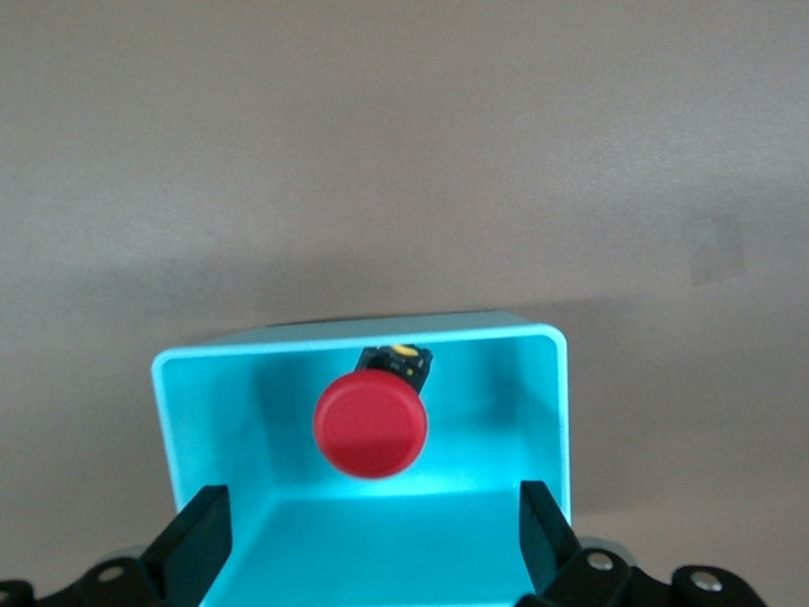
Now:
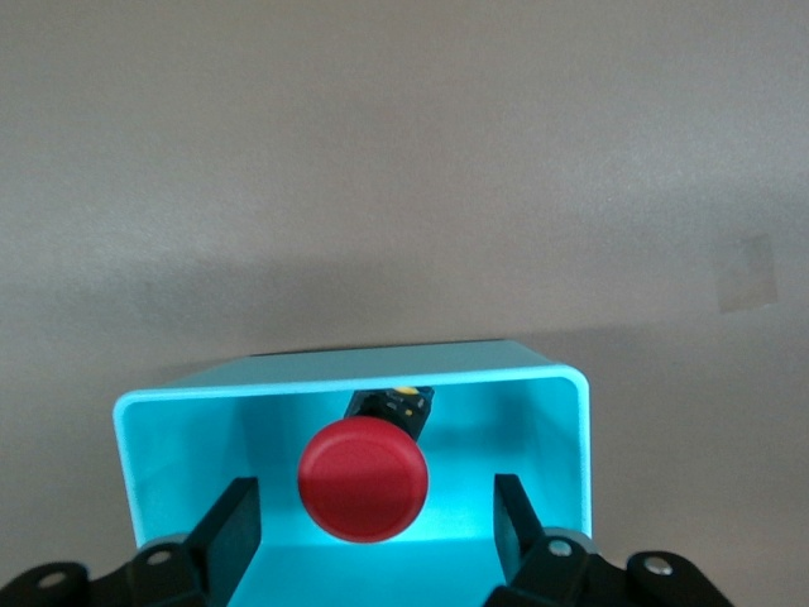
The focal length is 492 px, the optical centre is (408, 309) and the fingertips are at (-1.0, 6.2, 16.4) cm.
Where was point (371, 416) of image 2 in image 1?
[376, 369]
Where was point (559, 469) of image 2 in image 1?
[543, 423]
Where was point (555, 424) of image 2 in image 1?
[539, 383]
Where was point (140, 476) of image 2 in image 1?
[176, 426]
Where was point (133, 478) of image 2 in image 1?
[170, 428]
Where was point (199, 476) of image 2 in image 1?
[223, 430]
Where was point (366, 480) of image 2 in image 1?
[373, 423]
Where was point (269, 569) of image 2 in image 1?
[284, 521]
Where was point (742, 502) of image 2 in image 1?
[713, 458]
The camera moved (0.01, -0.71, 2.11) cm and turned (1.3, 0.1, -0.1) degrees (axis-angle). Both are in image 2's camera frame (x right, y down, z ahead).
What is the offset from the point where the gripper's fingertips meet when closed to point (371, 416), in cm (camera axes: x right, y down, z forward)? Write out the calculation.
In image 1: (376, 369)
Lens distortion: small
With the camera's turn undone = (376, 369) rotated by (-1.3, -0.1, 0.1) degrees = (375, 380)
Disparity in y = 380 - 416 = -36 px
Pixels from centre = 380 - 309 = 71 px
Depth = (focal length × move down - pixels from centre × move ahead) / disparity = (492 × (-0.71) - 71 × 2.11) / (-36) = (-349.32 - 149.81) / (-36) = -499.13 / (-36) = 13.9 cm
Right of the camera = (x - centre x) × depth / focal length = (371 - 408) × 13.9 / 492 = -1.0 cm
Down from the camera = (y - centre y) × depth / focal length = (416 - 309) × 13.9 / 492 = 3.0 cm
Offset = (right, down, depth) - fingertips = (-1.0, 3.0, 13.9) - (-1.0, 6.2, 16.4) = (0.0, -3.2, -2.5) cm
Would closing now pinch that exact spot? no
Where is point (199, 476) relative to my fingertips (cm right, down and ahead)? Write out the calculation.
In image 1: (223, 430)
Lens distortion: small
With the camera's turn undone = (223, 430) rotated by (-1.3, -0.1, 0.1) degrees = (221, 442)
Disparity in y = 442 - 476 = -34 px
Pixels from centre = 442 - 309 = 133 px
Depth = (focal length × move down - pixels from centre × move ahead) / disparity = (492 × (-0.71) - 133 × 2.11) / (-34) = (-349.32 - 280.63) / (-34) = -629.95 / (-34) = 18.5 cm
Right of the camera = (x - centre x) × depth / focal length = (199 - 408) × 18.5 / 492 = -7.9 cm
Down from the camera = (y - centre y) × depth / focal length = (476 - 309) × 18.5 / 492 = 6.3 cm
Offset = (right, down, depth) - fingertips = (-7.9, 6.3, 18.5) - (-1.0, 6.2, 16.4) = (-6.9, 0.1, 2.1) cm
Would closing now pinch that exact spot? no
